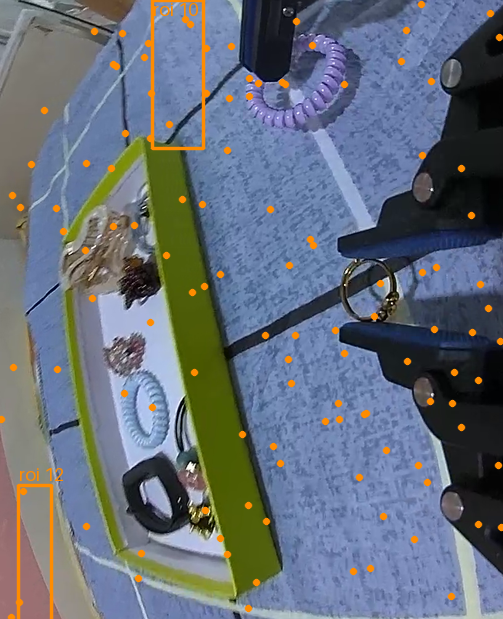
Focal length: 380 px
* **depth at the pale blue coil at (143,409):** 25.8 centimeters
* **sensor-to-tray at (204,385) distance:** 18.3 centimeters
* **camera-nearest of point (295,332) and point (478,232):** Point (478,232)
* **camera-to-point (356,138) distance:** 15.0 centimeters
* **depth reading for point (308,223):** 16.8 centimeters
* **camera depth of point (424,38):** 12.3 centimeters
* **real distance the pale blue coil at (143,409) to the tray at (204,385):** 9.9 centimeters
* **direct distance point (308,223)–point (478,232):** 10.8 centimeters
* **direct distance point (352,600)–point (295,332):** 13.9 centimeters
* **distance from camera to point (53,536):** 105.4 centimeters
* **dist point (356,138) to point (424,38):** 6.0 centimeters
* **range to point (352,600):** 14.0 centimeters
